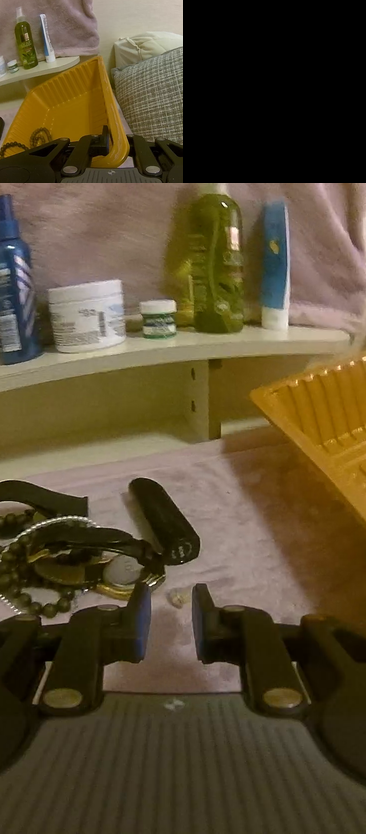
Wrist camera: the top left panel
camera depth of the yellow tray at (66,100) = 13 in
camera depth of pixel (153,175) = 2 in
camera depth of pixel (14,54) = 15 in
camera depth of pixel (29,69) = 14 in
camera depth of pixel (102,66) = 9 in
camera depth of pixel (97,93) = 12 in
